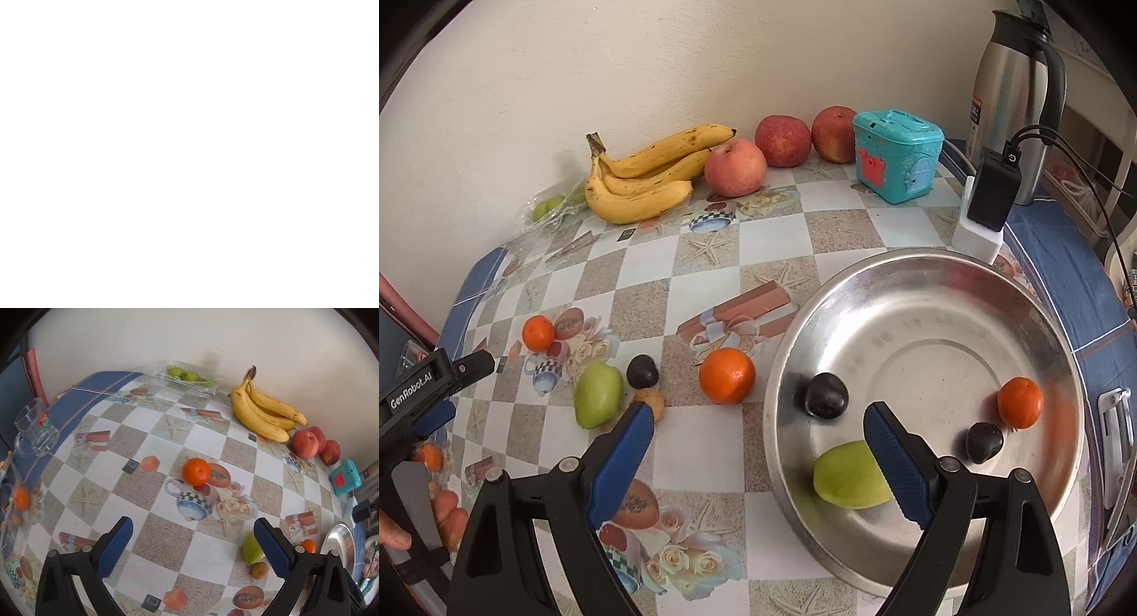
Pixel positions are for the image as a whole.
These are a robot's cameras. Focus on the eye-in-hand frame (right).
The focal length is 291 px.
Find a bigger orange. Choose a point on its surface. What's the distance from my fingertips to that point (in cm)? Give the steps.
Where the fingertips would meet: at (759, 405), depth ≈ 12.9 cm
Bigger orange: at (728, 375), depth ≈ 16.9 cm
Ahead = object depth - fingertip depth = 16.9 - 12.9 = 4.0 cm
Right of the fingertips ≈ -1.8 cm
Down from the fingertips ≈ -0.7 cm
Distance = sqrt(ahead^2 + right^2 + down^2) = sqrt(4.0^2 + (-1.8)^2 + (-0.7)^2) = 4.4 cm
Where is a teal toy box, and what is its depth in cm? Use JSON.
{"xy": [898, 154], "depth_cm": 21.0}
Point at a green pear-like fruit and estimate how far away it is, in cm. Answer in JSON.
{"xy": [598, 395], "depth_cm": 18.0}
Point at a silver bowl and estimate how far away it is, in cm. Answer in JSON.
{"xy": [924, 284], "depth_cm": 19.4}
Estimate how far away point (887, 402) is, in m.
0.170
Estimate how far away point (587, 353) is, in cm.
24.0
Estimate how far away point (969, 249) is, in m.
0.211
